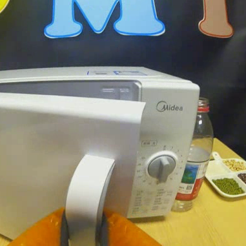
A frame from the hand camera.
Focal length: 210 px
### Report the depth value at the microwave door handle at x=88, y=203. [millimeters]
108

### How far away from the viewer does the spot at pixel x=154, y=8 sit (millimeters)?
526

### Relative to the camera, is the spot at pixel x=109, y=206 nearer than the spot at pixel x=221, y=30?
yes

### Please compute the straight-line distance between the microwave door handle at x=88, y=203 and the spot at pixel x=138, y=215. [millimeters]
230

### How far back from the lens is the spot at pixel x=89, y=27 (millimeters)?
538

### How much distance separates the camera from the spot at pixel x=138, y=215 (millimeters)?
302

### In the actual world, the spot at pixel x=154, y=8 is how far from the spot at pixel x=221, y=30 (millimeters)?
231

### Looking at this photo, what's the depth of the spot at pixel x=168, y=83 (millimeters)?
225

